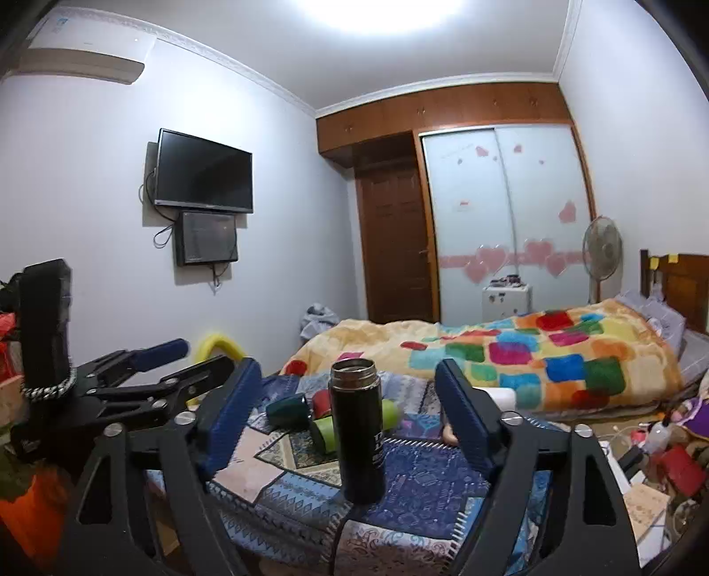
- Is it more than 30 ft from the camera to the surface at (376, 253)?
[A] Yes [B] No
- [B]
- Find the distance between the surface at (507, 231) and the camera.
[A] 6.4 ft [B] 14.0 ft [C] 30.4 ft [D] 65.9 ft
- [A]
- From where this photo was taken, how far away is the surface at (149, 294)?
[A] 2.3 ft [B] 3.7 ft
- [B]
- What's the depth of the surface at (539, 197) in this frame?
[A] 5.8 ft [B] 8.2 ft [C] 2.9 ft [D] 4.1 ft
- [A]
